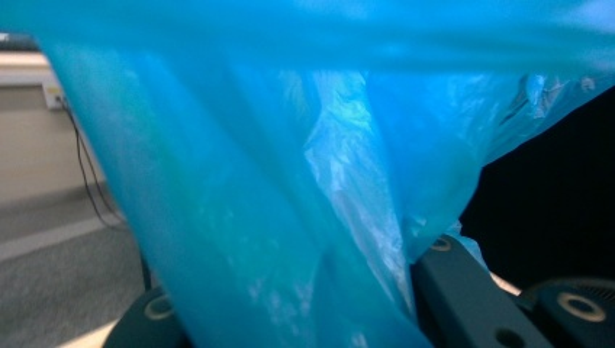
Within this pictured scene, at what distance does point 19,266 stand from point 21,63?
2.444ft

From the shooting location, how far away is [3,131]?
3.557 feet

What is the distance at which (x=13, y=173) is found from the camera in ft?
3.793

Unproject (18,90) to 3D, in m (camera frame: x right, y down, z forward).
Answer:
(-0.979, -0.283, 1.058)

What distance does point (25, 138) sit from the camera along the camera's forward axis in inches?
44.56

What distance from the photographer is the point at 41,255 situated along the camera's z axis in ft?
4.054

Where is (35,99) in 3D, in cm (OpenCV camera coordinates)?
(-95.6, -26.4, 109.7)

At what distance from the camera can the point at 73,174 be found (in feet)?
4.202

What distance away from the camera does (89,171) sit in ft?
4.315

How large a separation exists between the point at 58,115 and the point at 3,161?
243 millimetres

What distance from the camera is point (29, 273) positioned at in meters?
1.163

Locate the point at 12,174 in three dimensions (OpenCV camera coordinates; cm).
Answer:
(-109.2, 0.2, 115.6)

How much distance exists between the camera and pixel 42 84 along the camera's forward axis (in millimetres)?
1091

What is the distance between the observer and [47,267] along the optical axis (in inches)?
46.99

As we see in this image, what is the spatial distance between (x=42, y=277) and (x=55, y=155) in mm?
458
